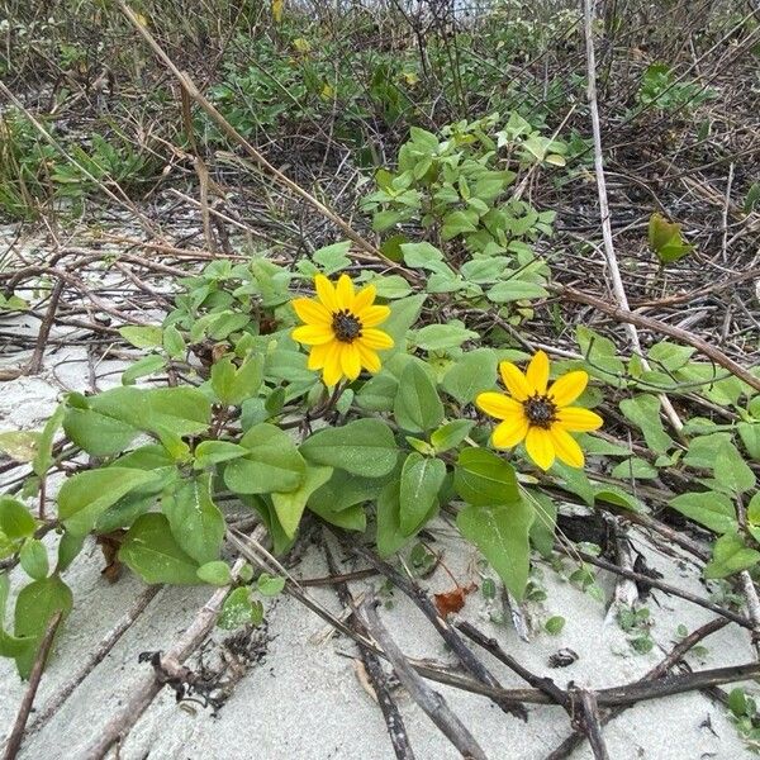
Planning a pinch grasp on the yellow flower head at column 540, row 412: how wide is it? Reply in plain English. A grasp on the yellow flower head at column 540, row 412 requires a jaw opening of about 7.0 centimetres.
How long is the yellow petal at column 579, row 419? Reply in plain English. In the real world, the longest dimension of the yellow petal at column 579, row 419 is about 2.7 centimetres.
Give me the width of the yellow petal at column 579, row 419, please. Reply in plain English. In reality, the yellow petal at column 579, row 419 is 1.5 centimetres wide.
